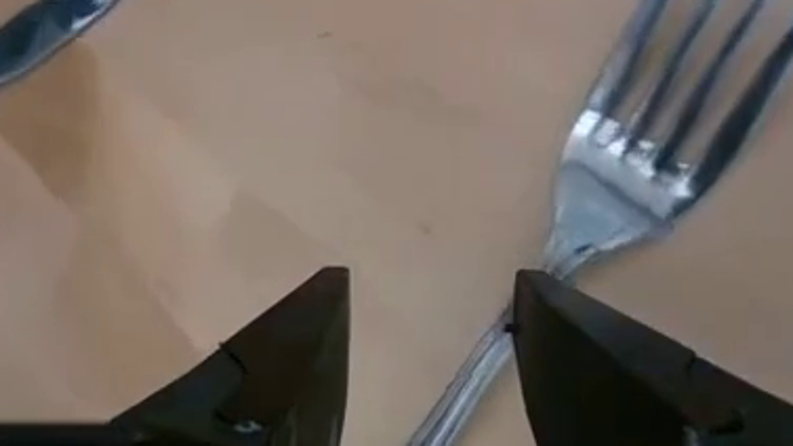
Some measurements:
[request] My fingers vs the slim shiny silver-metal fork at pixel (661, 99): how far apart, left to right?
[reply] Right 4.7 centimeters.
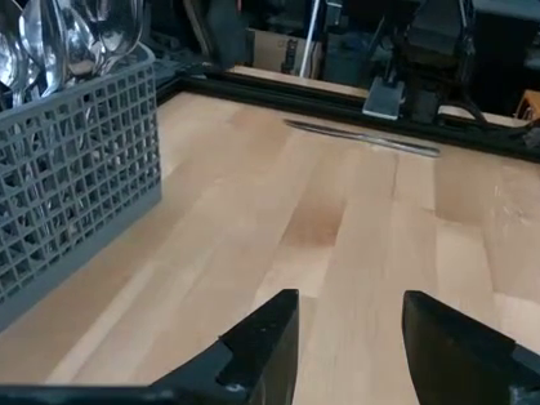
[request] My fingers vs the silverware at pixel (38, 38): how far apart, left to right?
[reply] Left 18.1 centimeters.
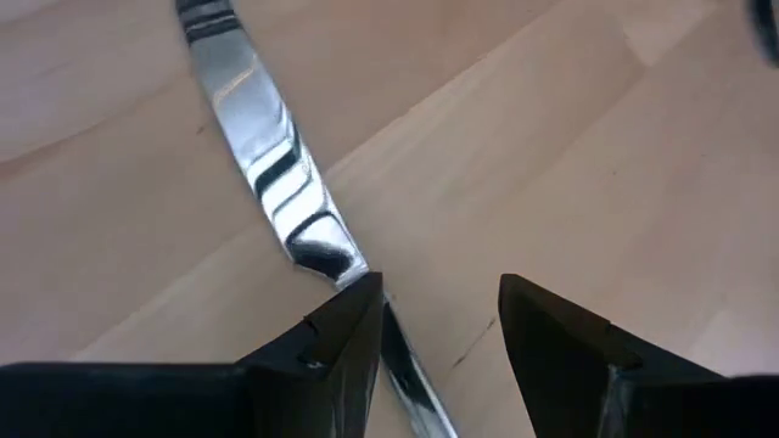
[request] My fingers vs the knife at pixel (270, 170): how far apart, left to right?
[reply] Left 4.7 centimeters.
